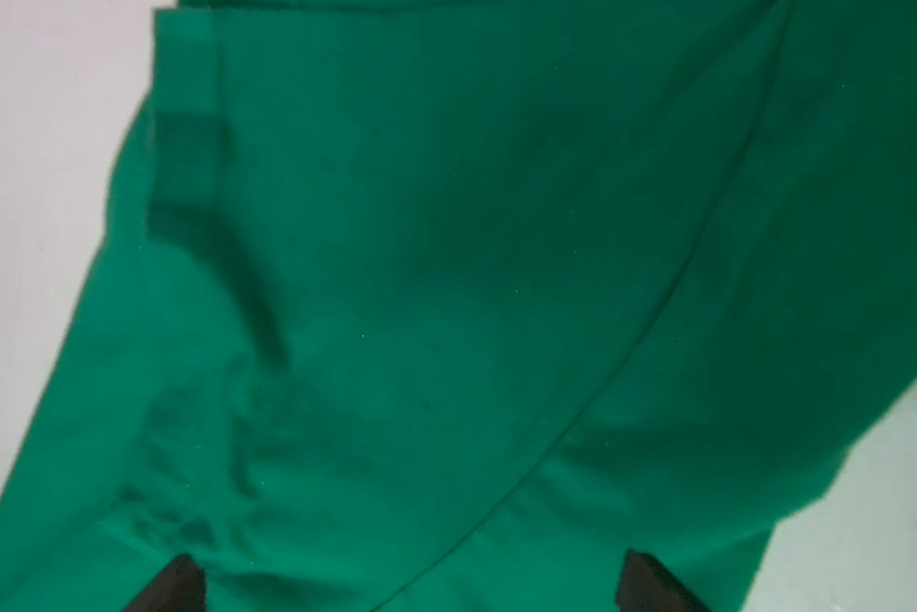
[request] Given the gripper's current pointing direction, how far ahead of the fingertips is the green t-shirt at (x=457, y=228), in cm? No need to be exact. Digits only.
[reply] 8
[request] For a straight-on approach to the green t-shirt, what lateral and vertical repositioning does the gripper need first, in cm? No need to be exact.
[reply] right 2, up 3
